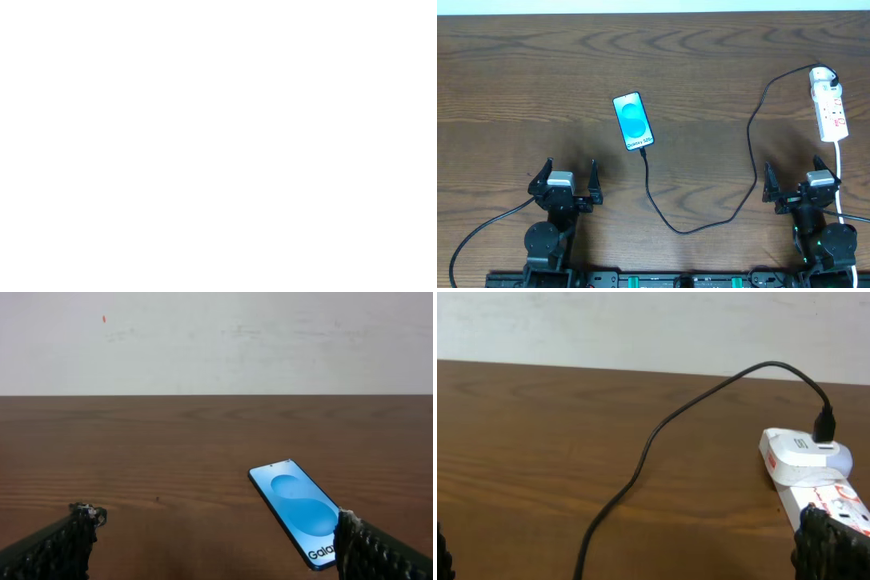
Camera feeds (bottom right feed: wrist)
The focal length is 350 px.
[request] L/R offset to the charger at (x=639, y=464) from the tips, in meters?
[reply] Right: 0.027 meters
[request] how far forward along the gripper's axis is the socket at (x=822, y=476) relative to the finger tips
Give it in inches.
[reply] 7.9 inches
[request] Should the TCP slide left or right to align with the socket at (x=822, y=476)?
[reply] Right
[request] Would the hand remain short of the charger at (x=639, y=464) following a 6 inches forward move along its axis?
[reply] Yep
